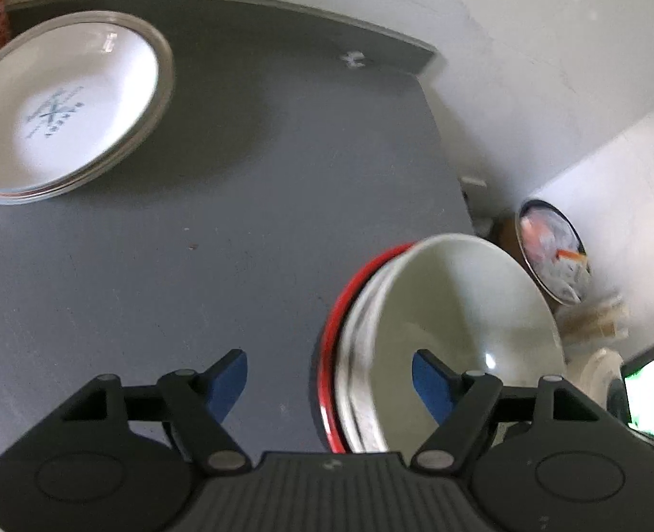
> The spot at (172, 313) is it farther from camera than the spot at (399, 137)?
nope
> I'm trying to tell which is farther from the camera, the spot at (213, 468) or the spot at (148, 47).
the spot at (148, 47)
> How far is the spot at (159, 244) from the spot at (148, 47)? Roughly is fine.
7 inches
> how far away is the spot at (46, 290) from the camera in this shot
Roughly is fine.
8 inches
